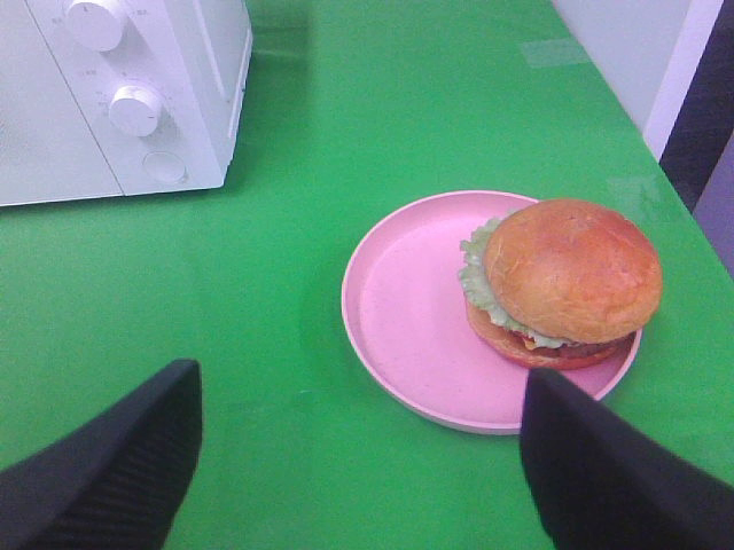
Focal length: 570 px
Operator: is the spot at pixel (49, 439) further away than 10 inches from cam
A. No
B. Yes
Robot: B.
Operator: Which is nearest the camera out of the spot at pixel (572, 280) and the spot at pixel (632, 375)?
A. the spot at pixel (632, 375)
B. the spot at pixel (572, 280)
Robot: B.
Operator: Which object, the spot at pixel (468, 499) or the spot at pixel (268, 88), has more distance to the camera?
A. the spot at pixel (468, 499)
B. the spot at pixel (268, 88)
Robot: B.
Operator: Please estimate how far the spot at pixel (49, 439) lies from the spot at pixel (268, 88).
A. 16.6 inches
B. 25.8 inches
C. 10.7 inches
Robot: A.
